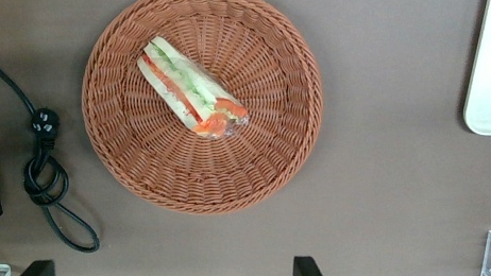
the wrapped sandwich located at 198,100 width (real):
5.7 cm
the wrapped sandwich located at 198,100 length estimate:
14.5 cm
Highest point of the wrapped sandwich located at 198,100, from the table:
10.1 cm
